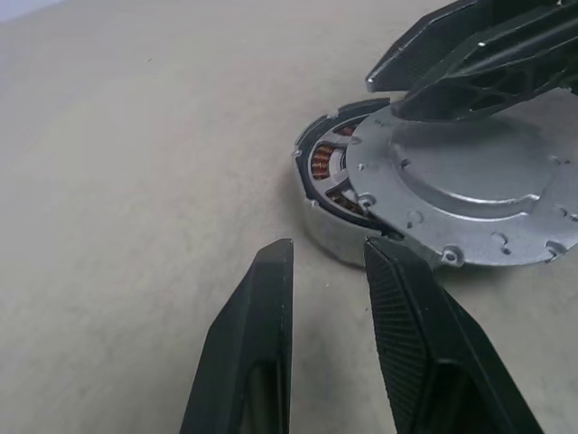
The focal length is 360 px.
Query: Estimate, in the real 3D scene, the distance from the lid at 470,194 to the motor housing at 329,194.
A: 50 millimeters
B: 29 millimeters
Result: A
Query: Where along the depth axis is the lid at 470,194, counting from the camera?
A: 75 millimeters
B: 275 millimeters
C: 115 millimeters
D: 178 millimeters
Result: C
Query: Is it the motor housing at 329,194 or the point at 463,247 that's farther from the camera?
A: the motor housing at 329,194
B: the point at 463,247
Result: A
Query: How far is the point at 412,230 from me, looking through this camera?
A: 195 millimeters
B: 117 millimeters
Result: B
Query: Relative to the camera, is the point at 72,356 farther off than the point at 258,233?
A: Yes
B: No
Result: B
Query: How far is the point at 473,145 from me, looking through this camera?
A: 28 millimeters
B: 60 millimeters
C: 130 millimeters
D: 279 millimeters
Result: C
